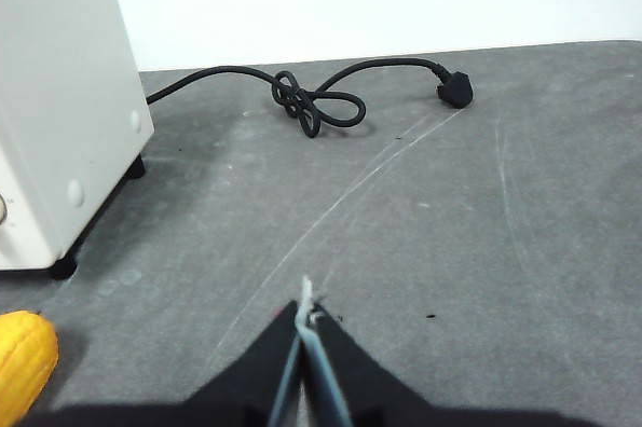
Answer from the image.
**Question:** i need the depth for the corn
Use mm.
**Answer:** 236

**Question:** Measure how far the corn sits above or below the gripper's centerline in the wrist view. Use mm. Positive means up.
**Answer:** -78

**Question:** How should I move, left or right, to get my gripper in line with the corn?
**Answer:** left

